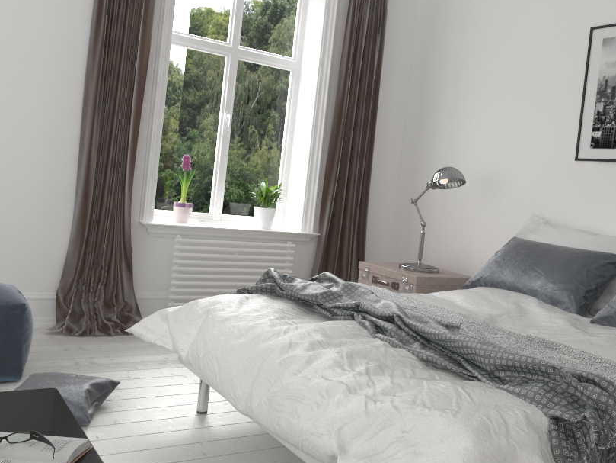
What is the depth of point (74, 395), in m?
2.721
